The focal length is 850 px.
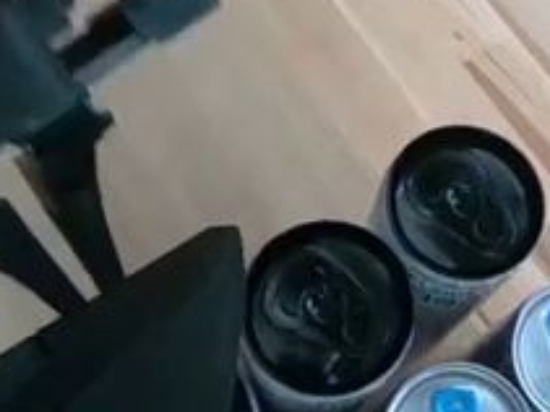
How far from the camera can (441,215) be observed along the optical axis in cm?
27.9

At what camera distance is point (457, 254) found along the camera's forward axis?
0.899 feet

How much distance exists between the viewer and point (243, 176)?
17.55 inches

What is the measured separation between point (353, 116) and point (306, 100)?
5.5cm

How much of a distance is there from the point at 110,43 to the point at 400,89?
0.817 feet

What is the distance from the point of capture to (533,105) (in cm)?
51.0

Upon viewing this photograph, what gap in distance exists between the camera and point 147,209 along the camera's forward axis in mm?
440

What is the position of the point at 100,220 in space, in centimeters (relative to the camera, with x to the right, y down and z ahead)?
(-5.9, 0.4, 31.0)

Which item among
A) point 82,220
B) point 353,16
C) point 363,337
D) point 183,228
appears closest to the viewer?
point 363,337

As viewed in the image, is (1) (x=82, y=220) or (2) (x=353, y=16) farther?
(2) (x=353, y=16)

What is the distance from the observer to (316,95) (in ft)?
1.67

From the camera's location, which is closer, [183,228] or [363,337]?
[363,337]

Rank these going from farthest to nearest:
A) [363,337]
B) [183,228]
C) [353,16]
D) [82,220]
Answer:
[353,16] → [183,228] → [82,220] → [363,337]

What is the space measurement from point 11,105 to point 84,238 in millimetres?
74

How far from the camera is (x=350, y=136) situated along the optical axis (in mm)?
500

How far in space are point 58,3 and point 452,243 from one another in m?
0.14

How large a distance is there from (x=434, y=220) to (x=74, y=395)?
0.22 metres

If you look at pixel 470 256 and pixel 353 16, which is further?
pixel 353 16

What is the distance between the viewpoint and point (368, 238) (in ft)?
0.90

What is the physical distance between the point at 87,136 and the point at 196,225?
0.15 meters

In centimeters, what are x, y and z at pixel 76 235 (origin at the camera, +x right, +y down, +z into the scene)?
(-6.6, 0.9, 30.8)

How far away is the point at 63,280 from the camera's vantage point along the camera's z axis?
312 mm

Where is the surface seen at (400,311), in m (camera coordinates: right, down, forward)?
(0.040, 0.033, 0.266)
